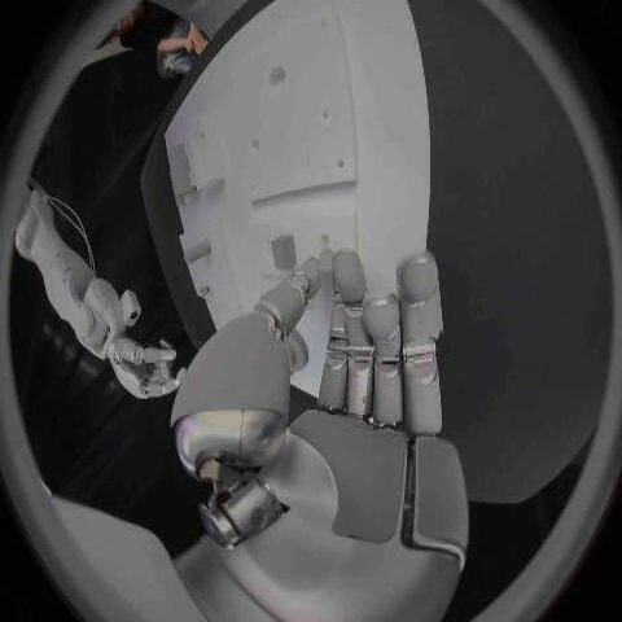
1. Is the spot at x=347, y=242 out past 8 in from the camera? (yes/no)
No
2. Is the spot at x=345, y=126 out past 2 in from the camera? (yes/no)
Yes
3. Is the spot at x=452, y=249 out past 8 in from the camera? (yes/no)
No
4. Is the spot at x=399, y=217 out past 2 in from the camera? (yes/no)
Yes
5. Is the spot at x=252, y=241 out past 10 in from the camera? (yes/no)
No
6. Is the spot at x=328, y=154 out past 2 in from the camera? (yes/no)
Yes
